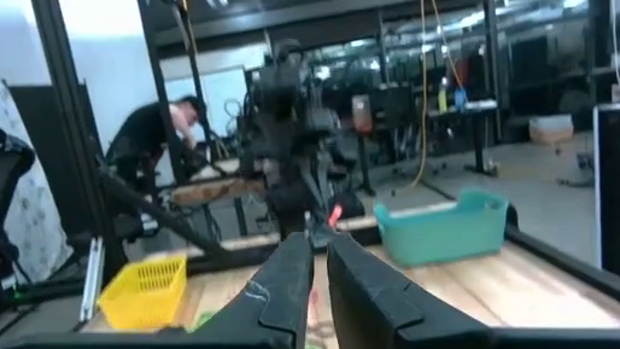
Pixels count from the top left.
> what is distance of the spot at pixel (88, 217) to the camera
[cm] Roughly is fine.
Approximately 69 centimetres.
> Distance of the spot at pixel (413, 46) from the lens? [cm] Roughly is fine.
About 370 centimetres from the camera.
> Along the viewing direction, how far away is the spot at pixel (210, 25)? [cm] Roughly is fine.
About 323 centimetres.
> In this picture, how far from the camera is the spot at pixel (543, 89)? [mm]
It's roughly 4031 millimetres from the lens.
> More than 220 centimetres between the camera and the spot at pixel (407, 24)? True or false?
True
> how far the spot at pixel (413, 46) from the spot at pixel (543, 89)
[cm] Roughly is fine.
Around 144 centimetres, point to point.
